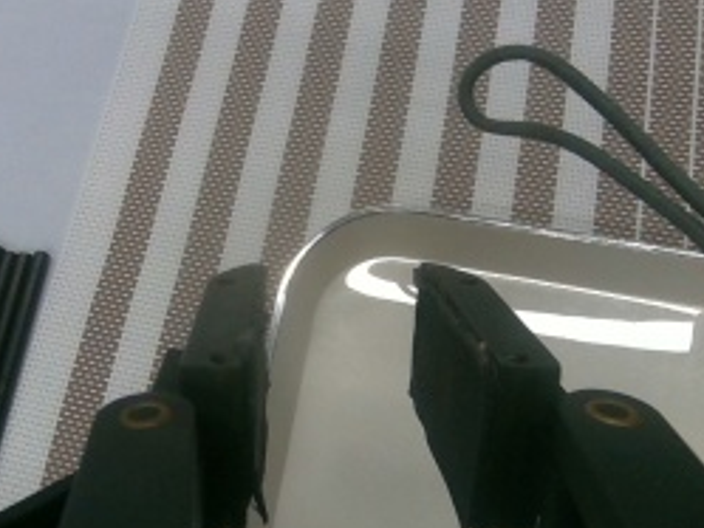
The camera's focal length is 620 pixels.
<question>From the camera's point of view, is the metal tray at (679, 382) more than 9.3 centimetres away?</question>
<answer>yes</answer>
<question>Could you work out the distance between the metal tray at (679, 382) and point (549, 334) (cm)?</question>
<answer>3.4 centimetres</answer>
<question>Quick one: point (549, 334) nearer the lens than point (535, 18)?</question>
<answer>yes</answer>
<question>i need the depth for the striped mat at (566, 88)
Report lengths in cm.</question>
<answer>19.0 centimetres</answer>
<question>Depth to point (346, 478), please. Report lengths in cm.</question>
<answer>15.9 centimetres</answer>
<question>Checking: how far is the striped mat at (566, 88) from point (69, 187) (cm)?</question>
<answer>15.2 centimetres</answer>
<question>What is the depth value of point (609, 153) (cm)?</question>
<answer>18.4 centimetres</answer>
